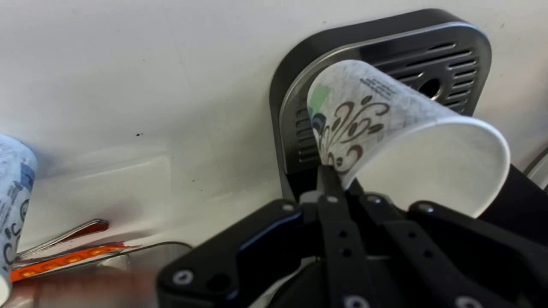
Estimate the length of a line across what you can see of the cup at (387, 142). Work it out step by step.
Real size ~ 12.6 cm
Opposite edges: (307, 102), (496, 196)
Size in pixels = sqrt((496 - 307)**2 + (196 - 102)**2) = 211 px
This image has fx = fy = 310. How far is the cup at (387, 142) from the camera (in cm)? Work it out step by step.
Depth = focal length * real size / size in pixels = 310 * 12.6 / 211 = 18.5 cm
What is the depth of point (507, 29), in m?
0.314
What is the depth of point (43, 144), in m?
0.264
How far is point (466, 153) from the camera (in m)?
0.178
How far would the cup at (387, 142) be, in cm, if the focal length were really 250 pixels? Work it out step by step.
Depth = focal length * real size / size in pixels = 250 * 12.6 / 211 = 14.9 cm
